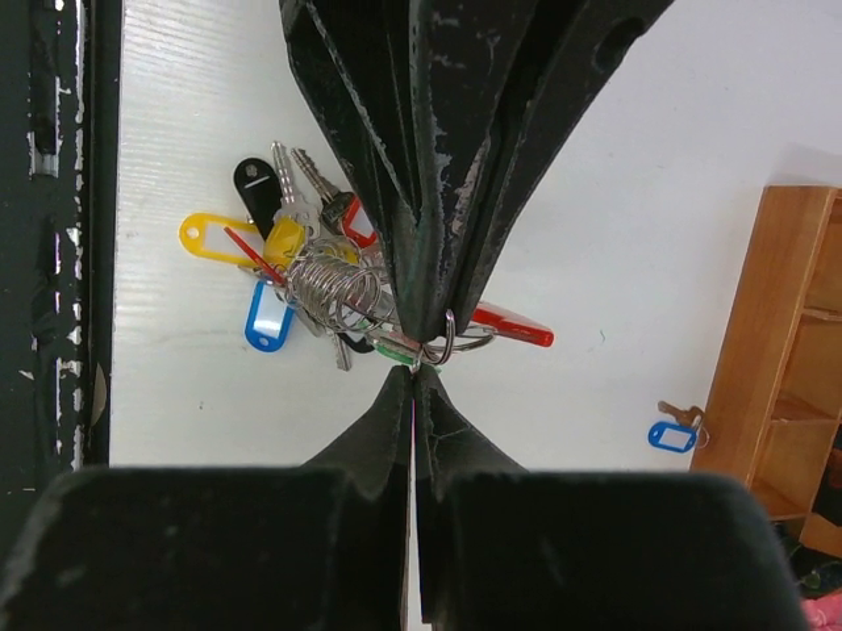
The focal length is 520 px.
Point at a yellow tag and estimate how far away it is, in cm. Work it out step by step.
Position in the image: (284, 242)
Endpoints: (274, 264), (295, 221)
Apparent size = sqrt((295 - 274)^2 + (264 - 221)^2) = 48 px
Real size: about 2.4 cm
Depth = focal length * real size / apparent size = 520 * 2.4 / 48 = 26.0 cm
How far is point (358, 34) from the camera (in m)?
0.095
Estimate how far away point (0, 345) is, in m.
0.241
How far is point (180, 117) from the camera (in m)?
0.246
